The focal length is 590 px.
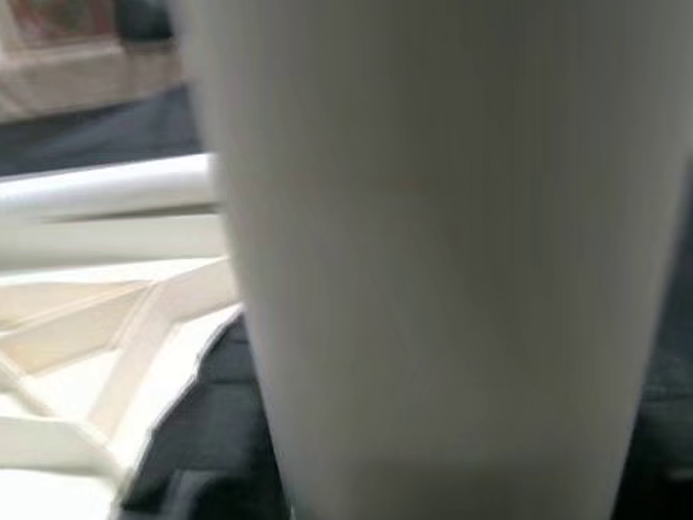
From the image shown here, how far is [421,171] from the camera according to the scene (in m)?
0.044

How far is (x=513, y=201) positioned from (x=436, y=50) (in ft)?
0.042

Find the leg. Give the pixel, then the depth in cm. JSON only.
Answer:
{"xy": [454, 214], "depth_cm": 4.6}

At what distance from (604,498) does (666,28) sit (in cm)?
4.4

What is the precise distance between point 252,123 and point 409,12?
15mm

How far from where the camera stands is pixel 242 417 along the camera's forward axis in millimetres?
65

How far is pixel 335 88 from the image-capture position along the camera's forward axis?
0.042 metres

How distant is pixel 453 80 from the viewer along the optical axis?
0.040m

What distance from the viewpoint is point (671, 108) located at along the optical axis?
0.142 ft

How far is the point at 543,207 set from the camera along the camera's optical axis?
0.147 feet

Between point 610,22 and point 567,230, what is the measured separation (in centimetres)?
1.6

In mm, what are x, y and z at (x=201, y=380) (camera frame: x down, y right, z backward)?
(14, -17, -72)

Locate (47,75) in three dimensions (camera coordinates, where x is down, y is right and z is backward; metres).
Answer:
(-0.296, -0.476, -0.943)

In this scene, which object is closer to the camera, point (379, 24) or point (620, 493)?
point (379, 24)

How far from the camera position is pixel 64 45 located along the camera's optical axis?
95.0 cm

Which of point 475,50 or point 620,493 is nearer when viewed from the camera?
point 475,50

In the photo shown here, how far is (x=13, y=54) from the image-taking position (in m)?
0.949
